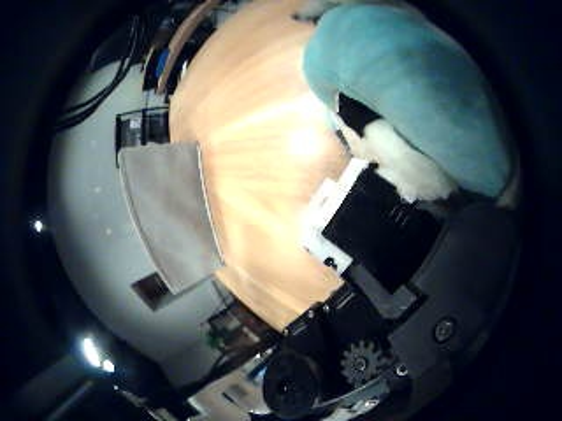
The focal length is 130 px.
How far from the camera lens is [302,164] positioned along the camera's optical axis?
10.6cm

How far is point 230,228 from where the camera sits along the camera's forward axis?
0.760 ft

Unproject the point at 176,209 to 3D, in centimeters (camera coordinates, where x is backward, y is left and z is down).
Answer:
(-21.8, 20.0, 0.5)

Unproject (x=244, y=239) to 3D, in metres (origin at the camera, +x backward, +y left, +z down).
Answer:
(-0.209, 0.056, 0.053)

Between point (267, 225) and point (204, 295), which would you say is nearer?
point (267, 225)

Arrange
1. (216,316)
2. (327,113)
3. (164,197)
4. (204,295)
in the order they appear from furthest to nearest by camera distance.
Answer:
(204,295) > (216,316) > (164,197) > (327,113)

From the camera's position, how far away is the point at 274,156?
0.122 meters

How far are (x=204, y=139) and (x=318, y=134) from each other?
21.6 centimetres

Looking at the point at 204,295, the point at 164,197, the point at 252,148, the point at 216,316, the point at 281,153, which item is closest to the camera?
the point at 281,153

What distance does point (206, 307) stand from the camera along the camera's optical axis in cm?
278.4

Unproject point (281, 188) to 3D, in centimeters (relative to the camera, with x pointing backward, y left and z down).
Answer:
(-12.8, -0.3, -1.8)

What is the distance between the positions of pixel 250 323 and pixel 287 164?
2442mm

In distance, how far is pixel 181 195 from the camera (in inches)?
8.77

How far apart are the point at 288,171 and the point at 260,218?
0.241 ft

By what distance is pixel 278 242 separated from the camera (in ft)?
0.515

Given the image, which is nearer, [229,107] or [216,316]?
[229,107]

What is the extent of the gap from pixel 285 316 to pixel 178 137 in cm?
57.6

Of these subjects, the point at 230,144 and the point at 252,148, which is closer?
the point at 252,148

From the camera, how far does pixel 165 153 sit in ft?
0.591

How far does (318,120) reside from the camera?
8.5 cm

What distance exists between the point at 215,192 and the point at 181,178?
0.247 feet

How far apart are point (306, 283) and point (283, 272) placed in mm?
36

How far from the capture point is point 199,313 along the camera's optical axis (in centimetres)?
260.2
